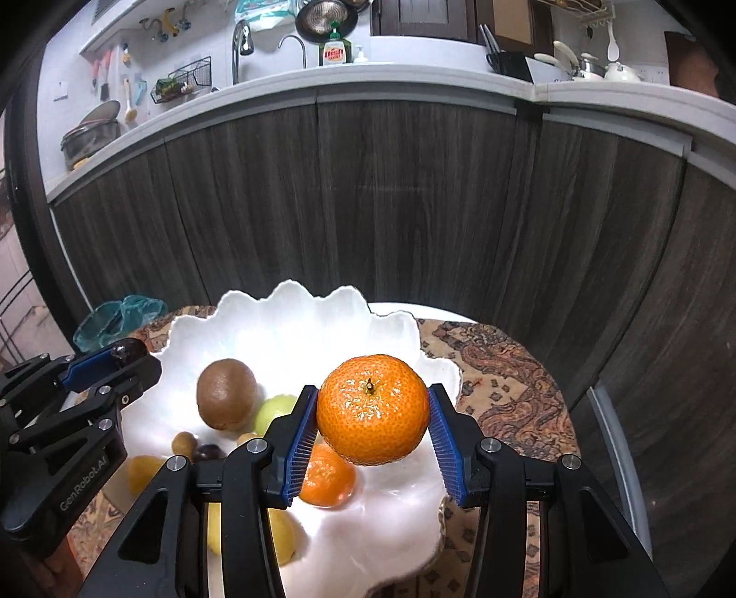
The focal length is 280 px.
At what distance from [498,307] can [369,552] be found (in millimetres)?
695

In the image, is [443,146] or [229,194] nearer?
[443,146]

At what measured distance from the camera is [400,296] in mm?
714

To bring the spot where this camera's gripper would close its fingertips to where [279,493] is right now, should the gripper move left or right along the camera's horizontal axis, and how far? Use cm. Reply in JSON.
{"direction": "left", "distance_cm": 2.4}

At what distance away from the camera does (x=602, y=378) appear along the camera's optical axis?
0.944 feet

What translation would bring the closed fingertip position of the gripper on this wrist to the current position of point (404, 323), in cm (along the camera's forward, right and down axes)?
(10.0, 2.5, -3.1)

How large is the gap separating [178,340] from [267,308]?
99 millimetres

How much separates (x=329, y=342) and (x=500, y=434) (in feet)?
0.584

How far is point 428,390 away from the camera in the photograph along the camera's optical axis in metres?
0.110

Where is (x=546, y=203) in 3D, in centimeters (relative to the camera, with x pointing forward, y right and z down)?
(42.8, 32.8, -21.3)

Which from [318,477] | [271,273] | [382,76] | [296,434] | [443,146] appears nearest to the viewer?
[296,434]

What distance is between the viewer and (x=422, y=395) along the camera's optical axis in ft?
0.337

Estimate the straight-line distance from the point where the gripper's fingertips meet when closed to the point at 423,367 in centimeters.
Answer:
8.8

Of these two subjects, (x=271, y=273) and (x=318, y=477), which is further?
(x=271, y=273)

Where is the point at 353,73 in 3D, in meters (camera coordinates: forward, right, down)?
(0.373, -0.033, -0.441)

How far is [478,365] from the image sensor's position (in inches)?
10.79

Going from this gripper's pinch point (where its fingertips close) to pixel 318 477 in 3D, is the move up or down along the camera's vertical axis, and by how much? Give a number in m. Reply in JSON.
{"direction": "down", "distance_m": 0.065}

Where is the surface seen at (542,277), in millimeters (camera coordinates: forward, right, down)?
(471, 326, -76)

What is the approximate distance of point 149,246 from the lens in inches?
25.33

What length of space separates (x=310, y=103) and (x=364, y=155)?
15.8 cm

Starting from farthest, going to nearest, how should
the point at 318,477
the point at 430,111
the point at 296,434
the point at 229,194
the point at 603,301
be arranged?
the point at 229,194 > the point at 430,111 > the point at 603,301 > the point at 318,477 > the point at 296,434

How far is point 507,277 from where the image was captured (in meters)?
0.649

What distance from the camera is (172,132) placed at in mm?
437

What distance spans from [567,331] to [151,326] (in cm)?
64.4

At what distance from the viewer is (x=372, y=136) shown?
0.470 m

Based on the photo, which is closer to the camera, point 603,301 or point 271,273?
point 603,301

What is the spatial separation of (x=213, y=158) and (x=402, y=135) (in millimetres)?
418
